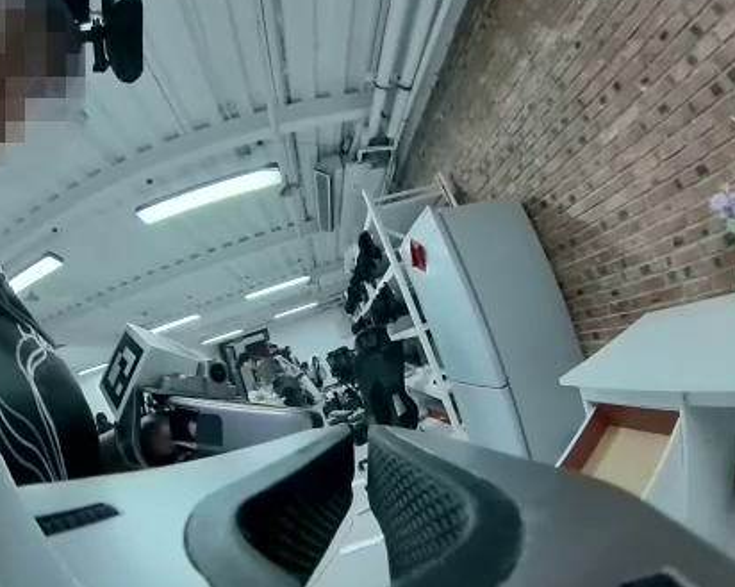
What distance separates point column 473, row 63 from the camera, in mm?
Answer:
Around 1290 millimeters.
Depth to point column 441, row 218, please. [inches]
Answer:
Around 47.9 inches.
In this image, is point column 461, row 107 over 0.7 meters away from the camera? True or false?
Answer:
True.
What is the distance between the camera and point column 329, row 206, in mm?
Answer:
Around 2984 millimeters.
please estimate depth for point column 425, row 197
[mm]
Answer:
Around 1943 millimeters.
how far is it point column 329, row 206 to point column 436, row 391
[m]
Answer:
Around 2.278 meters.
